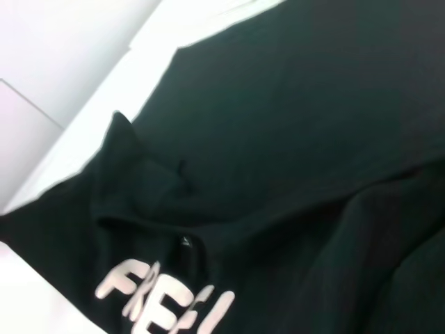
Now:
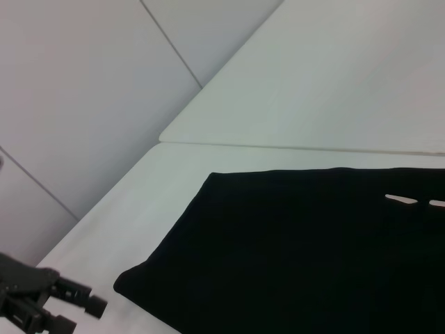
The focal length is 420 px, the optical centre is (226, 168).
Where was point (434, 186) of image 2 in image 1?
out of view
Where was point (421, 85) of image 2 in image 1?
out of view
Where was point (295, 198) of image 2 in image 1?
[252, 31]
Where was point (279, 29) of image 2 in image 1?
out of view
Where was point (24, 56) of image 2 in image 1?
out of view
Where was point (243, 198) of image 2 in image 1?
[209, 50]
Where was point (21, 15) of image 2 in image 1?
out of view
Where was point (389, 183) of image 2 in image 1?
out of view
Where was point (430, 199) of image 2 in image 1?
out of view
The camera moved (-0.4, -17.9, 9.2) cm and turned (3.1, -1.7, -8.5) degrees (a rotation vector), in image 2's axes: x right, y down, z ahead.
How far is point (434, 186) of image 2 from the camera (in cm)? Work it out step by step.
Same point in image 1: out of view, so can't triangulate
Depth by eye ≈ 39.1 cm
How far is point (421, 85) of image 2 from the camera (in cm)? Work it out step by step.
Same point in image 1: out of view, so can't triangulate
Depth by eye ≈ 51.6 cm
